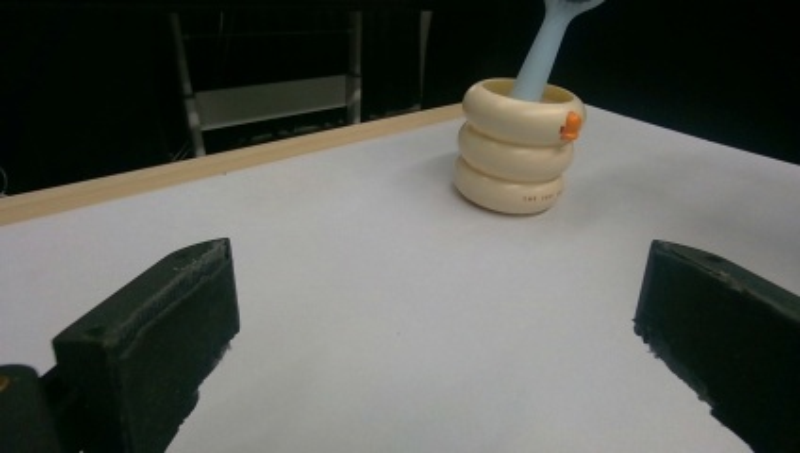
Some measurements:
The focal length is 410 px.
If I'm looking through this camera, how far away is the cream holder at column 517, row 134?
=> 0.320 m
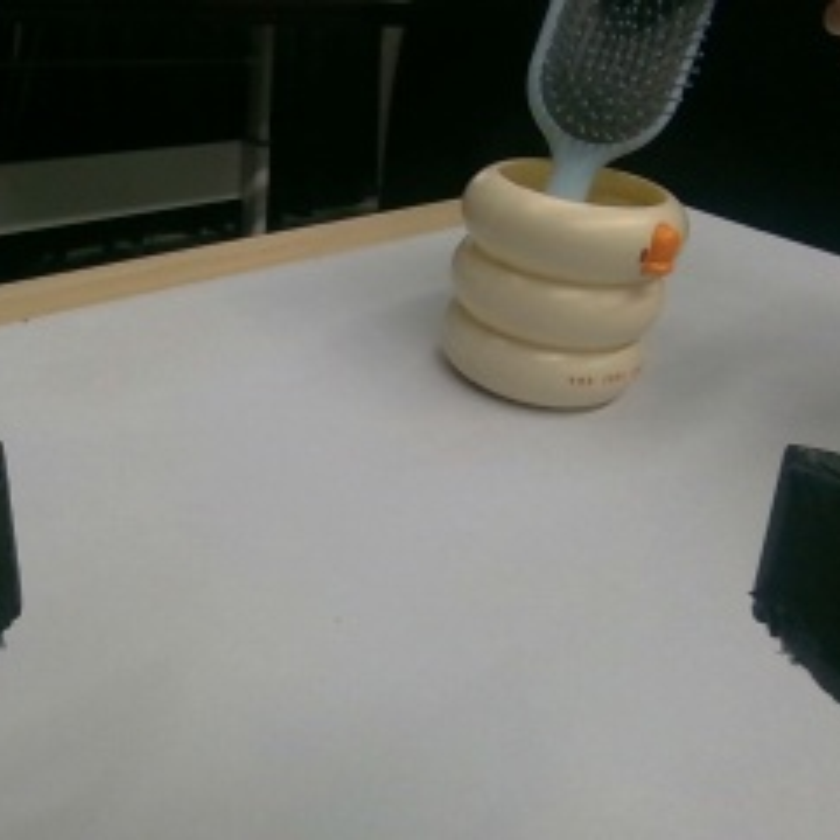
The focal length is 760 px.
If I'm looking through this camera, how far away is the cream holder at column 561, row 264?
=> 0.324 m
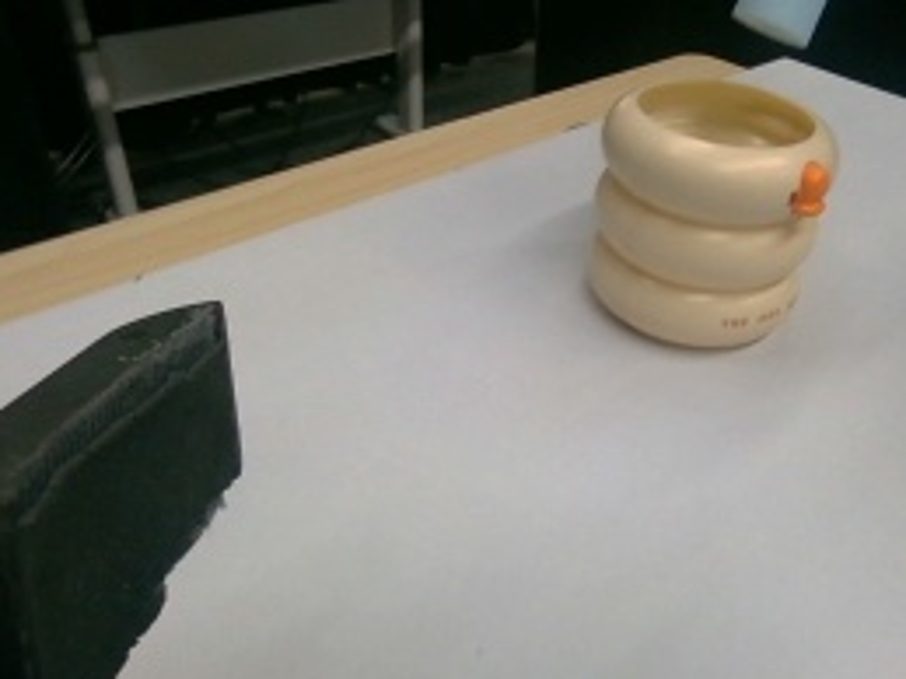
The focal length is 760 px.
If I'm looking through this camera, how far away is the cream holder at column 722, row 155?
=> 0.297 m
